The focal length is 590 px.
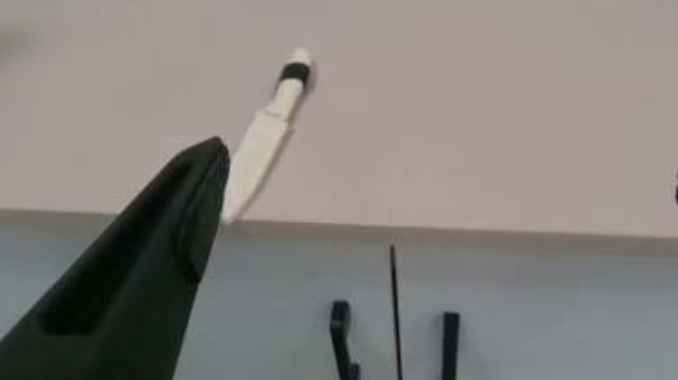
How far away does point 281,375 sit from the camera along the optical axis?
0.503 m

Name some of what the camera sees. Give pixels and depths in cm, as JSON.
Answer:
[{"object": "knife", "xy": [269, 134], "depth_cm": 40.8}]

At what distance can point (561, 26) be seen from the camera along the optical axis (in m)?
0.489

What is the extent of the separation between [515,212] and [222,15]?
1.142ft

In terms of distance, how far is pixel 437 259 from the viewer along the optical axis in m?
0.360

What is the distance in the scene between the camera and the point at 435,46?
1.573 ft

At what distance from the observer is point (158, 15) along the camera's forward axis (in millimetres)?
568

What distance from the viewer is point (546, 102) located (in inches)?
16.23

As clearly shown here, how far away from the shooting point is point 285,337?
0.460 meters

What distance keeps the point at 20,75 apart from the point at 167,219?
47.8 centimetres

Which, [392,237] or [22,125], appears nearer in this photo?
[392,237]

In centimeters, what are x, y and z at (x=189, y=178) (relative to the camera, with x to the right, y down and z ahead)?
(-2.6, -0.2, 10.9)

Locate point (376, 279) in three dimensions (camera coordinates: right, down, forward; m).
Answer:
(0.025, 0.058, 0.387)

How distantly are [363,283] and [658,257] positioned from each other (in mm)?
184

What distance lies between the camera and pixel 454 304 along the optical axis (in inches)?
15.45

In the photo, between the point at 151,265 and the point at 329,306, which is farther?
the point at 329,306

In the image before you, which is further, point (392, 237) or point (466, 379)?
point (466, 379)

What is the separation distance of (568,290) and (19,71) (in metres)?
0.461
